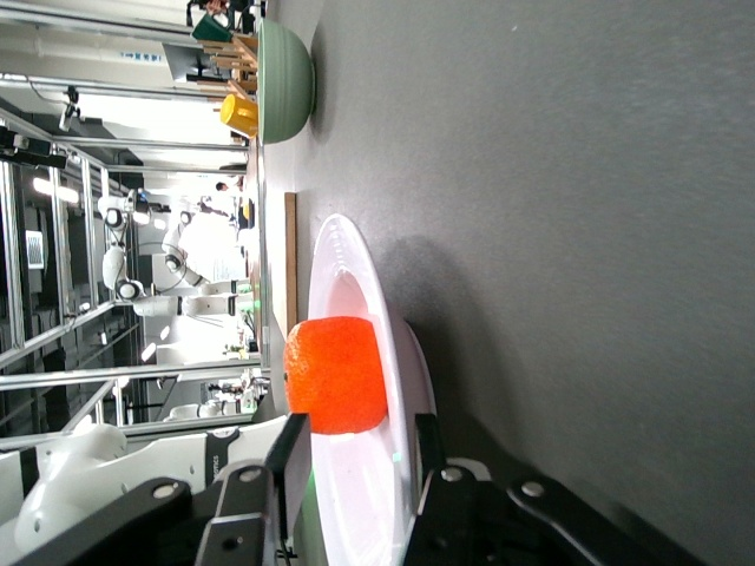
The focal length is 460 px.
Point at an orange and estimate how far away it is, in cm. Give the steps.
Pixel: (335, 375)
Opposite edges: (326, 318), (341, 433)
Apparent size = sqrt((341 - 326)^2 + (433 - 318)^2) = 116 px
Actual size ≈ 5.6 cm
Depth = focal length * actual size / apparent size = 460 * 5.6 / 116 = 22.2 cm
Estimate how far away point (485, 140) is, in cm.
16.0
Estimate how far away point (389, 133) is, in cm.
25.9
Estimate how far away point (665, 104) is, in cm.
9.3
